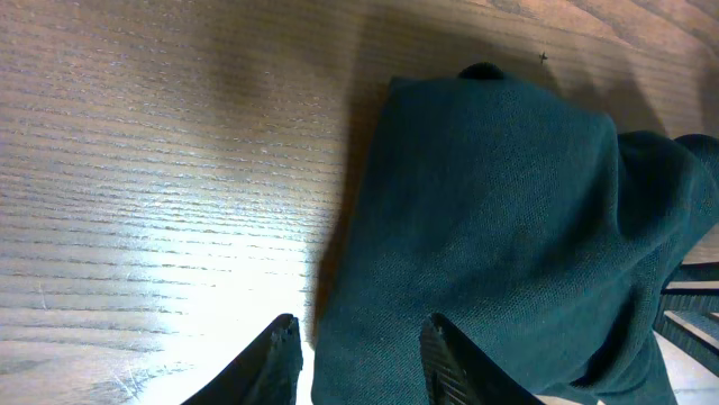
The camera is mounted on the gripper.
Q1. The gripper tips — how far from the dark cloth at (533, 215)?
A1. 0.084 m

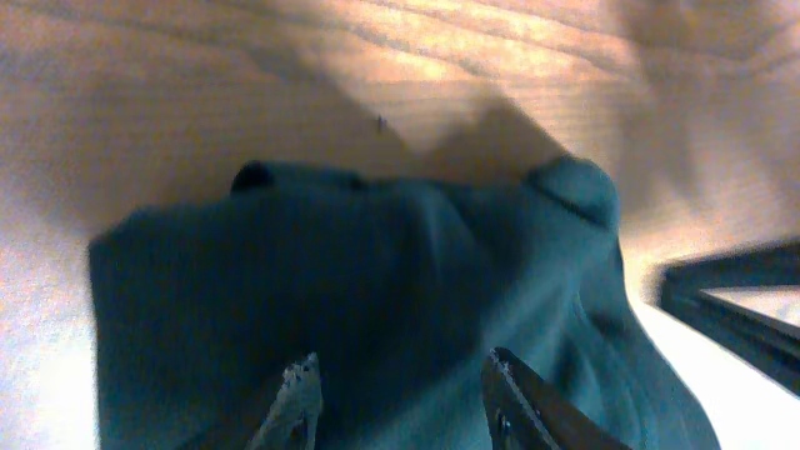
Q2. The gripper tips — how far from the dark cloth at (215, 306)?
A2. 0.068 m

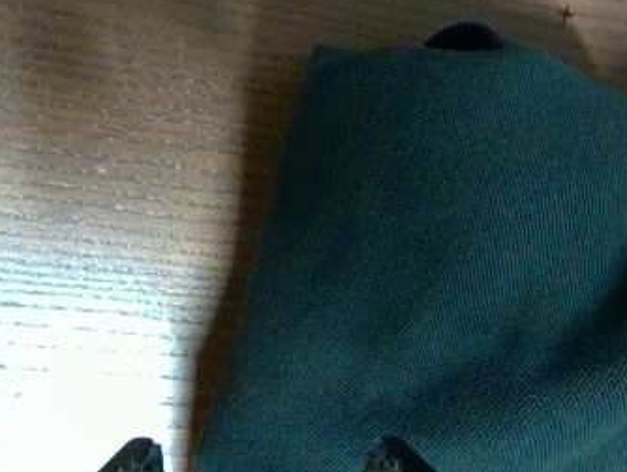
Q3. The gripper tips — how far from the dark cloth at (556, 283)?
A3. 0.085 m

